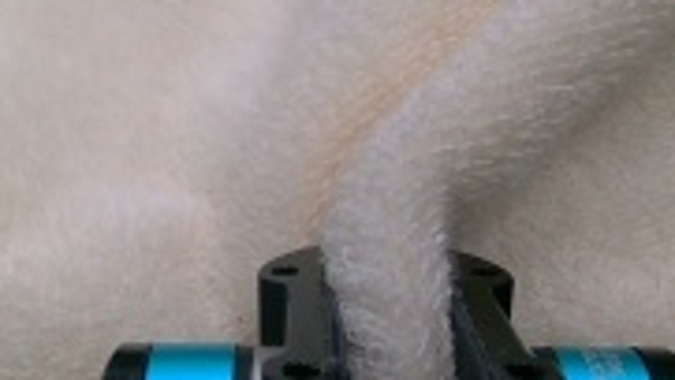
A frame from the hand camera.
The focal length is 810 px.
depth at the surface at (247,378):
8.4cm
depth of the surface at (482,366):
8.1cm
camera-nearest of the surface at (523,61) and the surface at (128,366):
the surface at (128,366)
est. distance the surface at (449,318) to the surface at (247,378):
2.5cm
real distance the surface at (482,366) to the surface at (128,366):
3.7cm
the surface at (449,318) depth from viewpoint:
9.4cm
